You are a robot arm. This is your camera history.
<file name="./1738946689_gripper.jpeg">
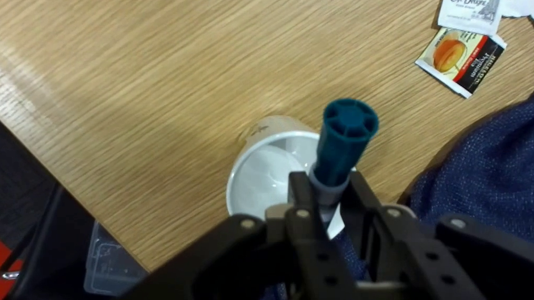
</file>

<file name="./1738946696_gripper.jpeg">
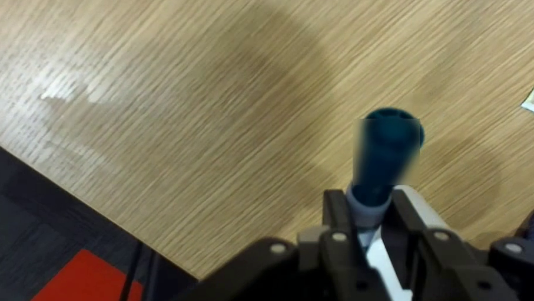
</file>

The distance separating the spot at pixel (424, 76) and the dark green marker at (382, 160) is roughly 22.1 cm.
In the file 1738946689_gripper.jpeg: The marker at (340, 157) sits 13.4 cm from the camera.
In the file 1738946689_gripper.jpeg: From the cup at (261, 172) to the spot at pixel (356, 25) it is 15.4 cm.
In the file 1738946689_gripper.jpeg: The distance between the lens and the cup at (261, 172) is 27.3 cm.
